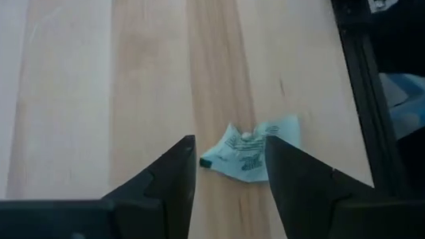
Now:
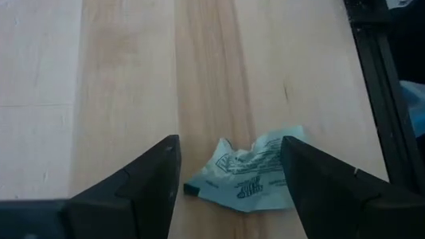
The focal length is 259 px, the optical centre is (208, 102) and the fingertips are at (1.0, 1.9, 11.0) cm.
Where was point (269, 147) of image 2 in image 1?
[268, 132]
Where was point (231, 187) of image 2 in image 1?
[237, 161]
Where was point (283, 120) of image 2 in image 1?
[280, 111]
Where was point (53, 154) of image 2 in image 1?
[95, 142]
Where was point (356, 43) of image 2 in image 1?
[342, 44]
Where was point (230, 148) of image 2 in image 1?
[236, 131]
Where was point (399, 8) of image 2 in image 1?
[379, 12]
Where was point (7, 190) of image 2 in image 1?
[62, 171]
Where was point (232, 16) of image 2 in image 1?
[236, 22]
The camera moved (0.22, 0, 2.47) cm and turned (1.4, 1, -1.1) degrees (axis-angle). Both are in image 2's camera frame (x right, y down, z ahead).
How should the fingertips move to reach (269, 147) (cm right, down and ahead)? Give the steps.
Match in image 1: (268, 132)
Lens distortion: small
Without the rotation = (268, 132) rotated by (-1.4, -1, 1.1) degrees = (263, 139)
Shift in y = 139 - 147 = -8 px, too small to triangulate
Estimated depth ~ 10.5 cm
Right of the camera = (x - centre x) * depth / focal length = (269 - 208) * 10.5 / 259 = 2.5 cm
Down from the camera = (y - centre y) * depth / focal length = (147 - 102) * 10.5 / 259 = 1.8 cm
From the fingertips = (right, down, depth) - fingertips = (2.5, 1.8, 10.5) - (1.0, 1.9, 11.0) = (1.5, -0.1, -0.5) cm
Between the fingers? yes
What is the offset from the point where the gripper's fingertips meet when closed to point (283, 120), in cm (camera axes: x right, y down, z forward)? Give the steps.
Match in image 1: (280, 111)
Lens distortion: small
Without the rotation = (280, 111) rotated by (-1.4, -1, 1.1) degrees = (275, 119)
Shift in x = 275 - 283 = -8 px, too small to triangulate
Estimated depth ~ 11.7 cm
Right of the camera = (x - centre x) * depth / focal length = (283 - 208) * 11.7 / 259 = 3.4 cm
Down from the camera = (y - centre y) * depth / focal length = (120 - 102) * 11.7 / 259 = 0.8 cm
From the fingertips = (right, down, depth) - fingertips = (3.4, 0.8, 11.7) - (1.0, 1.9, 11.0) = (2.4, -1.1, 0.7) cm
Between the fingers? maybe
